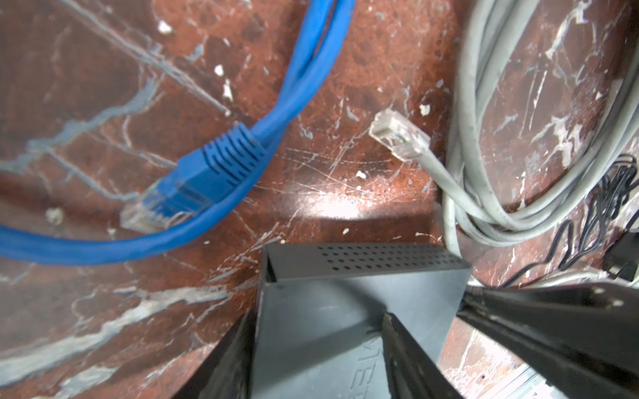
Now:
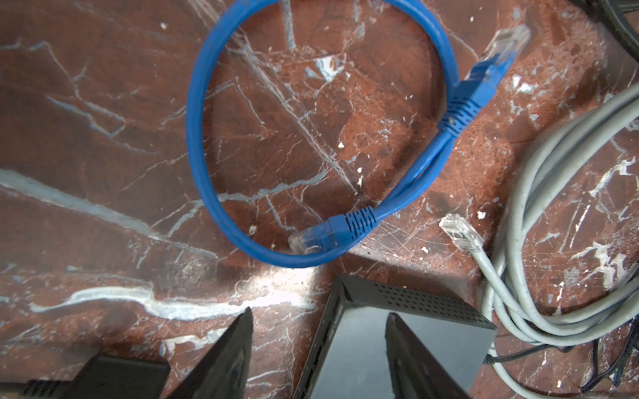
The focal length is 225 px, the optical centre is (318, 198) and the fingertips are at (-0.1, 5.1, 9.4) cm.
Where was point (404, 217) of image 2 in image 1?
[319, 136]
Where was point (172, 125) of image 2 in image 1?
out of view
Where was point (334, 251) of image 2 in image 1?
[215, 210]
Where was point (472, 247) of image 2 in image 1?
[417, 152]
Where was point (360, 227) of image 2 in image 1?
[229, 160]
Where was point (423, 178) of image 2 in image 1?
[318, 55]
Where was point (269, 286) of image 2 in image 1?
[136, 291]
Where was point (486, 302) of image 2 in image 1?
[447, 217]
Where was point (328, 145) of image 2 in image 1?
[136, 29]
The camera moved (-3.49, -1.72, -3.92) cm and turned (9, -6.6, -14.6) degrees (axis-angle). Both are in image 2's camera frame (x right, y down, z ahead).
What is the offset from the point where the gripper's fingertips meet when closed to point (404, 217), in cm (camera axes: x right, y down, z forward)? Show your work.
Match in image 1: (319, 136)
Lens distortion: small
With the camera's turn undone = (319, 136) rotated by (-9, 6.6, 14.6) degrees = (355, 177)
Parallax in x = 355 - 404 = -49 px
Pixels from centre = 355 - 318 = 37 px
Depth = (focal length × move right - pixels from centre × move ahead) / parallax = (225 × (-3.49) - 37 × (-3.92)) / (-49) = (-785.25 - (-145.04)) / (-49) = -640.21 / (-49) = 13.1 cm
Right of the camera = (x - centre x) × depth / focal length = (404 - 318) × 13.1 / 225 = 5.0 cm
Down from the camera = (y - centre y) × depth / focal length = (217 - 198) × 13.1 / 225 = 1.1 cm
Offset = (right, down, depth) - fingertips = (5.0, 1.1, 13.1) - (-0.1, 5.1, 9.4) = (5.1, -4.0, 3.7) cm
Between the fingers? no
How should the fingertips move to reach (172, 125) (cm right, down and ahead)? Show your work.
Match in image 1: out of view, so can't triangulate
Depth by eye ≈ 9.3 cm
Right of the camera ≈ -6.1 cm
Down from the camera ≈ -2.8 cm
Offset = (right, down, depth) - fingertips = (-6.1, -2.8, 9.3) - (-0.1, 5.1, 9.4) = (-6.0, -7.9, -0.1) cm
Between the fingers? no
